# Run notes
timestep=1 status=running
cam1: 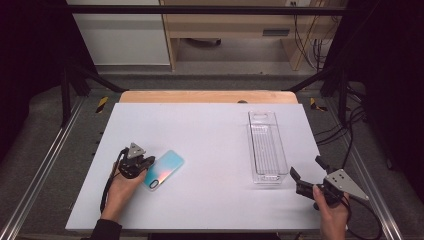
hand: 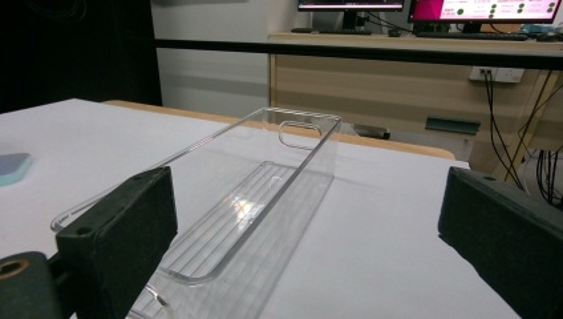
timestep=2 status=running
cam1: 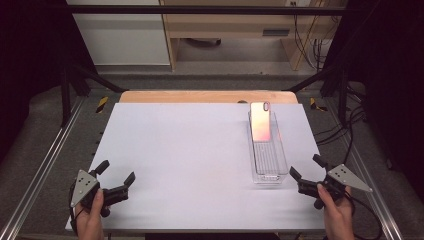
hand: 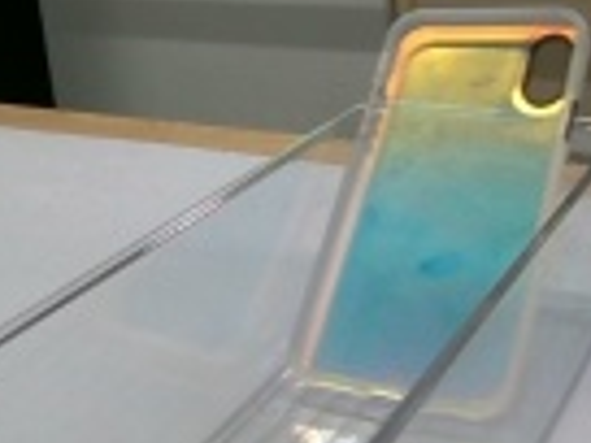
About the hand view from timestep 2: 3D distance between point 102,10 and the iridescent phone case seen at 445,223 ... 1.63 m
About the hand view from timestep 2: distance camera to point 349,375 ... 0.30 m
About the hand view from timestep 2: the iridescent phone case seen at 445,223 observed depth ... 0.31 m
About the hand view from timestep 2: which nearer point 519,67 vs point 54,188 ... point 519,67
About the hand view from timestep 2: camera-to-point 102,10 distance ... 1.83 m
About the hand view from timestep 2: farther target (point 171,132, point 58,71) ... point 58,71
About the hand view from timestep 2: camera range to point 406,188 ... 0.32 m
